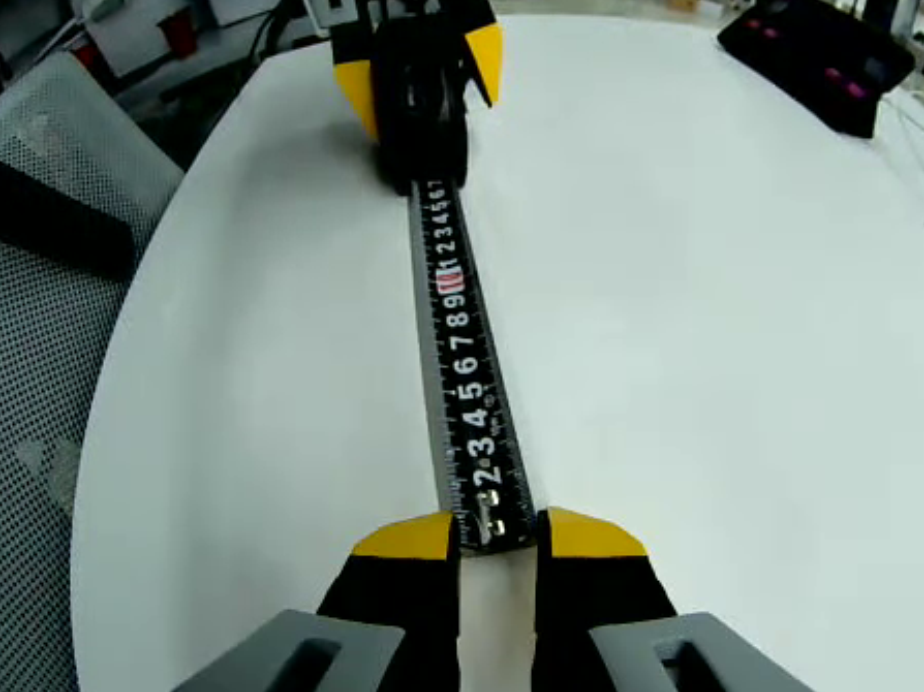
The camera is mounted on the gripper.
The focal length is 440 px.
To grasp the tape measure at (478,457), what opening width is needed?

About 1.0 in

